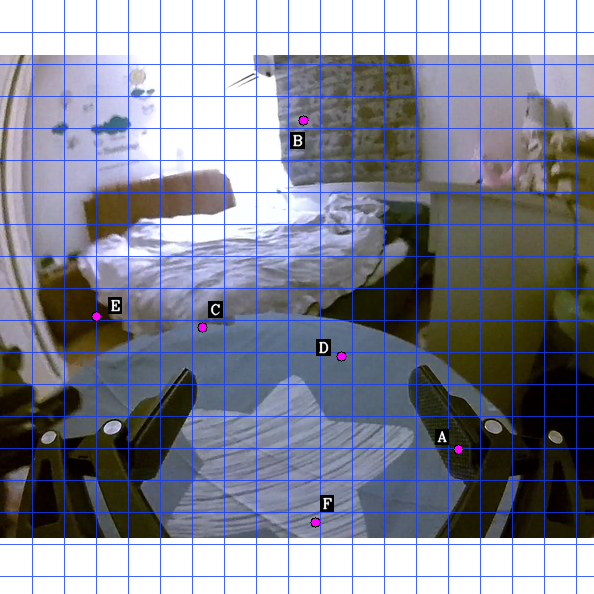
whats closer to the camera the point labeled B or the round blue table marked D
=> The round blue table marked D is the nearer one.
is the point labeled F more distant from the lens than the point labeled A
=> Yes
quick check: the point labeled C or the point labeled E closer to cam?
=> The point labeled C is closer to the camera.
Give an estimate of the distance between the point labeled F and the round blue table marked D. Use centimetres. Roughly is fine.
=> About 20 cm.
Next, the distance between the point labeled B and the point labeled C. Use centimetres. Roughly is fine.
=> Roughly 212 cm in a straight line.
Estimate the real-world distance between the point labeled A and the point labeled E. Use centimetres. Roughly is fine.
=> roughly 215 cm
